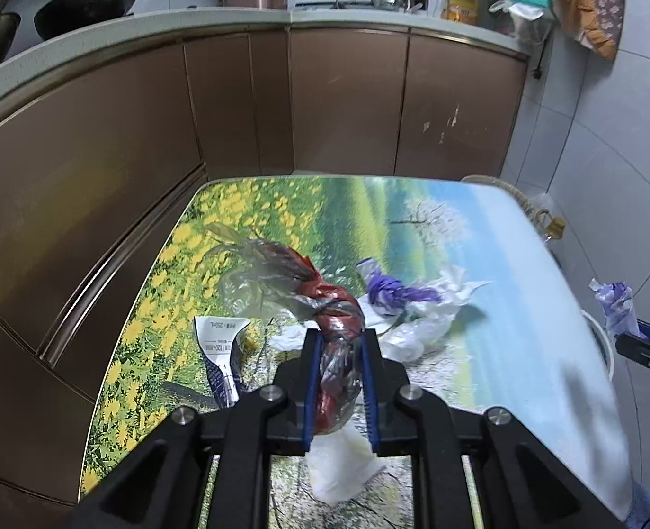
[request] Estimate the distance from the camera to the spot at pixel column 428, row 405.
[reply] approx. 2.7 inches
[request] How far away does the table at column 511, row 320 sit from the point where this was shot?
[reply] approx. 10.9 inches
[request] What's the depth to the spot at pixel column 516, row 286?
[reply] approx. 12.3 inches
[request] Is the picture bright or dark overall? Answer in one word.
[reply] Bright
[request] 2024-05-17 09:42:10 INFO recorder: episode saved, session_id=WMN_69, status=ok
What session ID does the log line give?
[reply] WMN_69
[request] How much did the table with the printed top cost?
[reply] Can't tell from the photo.
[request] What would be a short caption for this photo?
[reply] Gripper tidying wrappers off a kitchen table
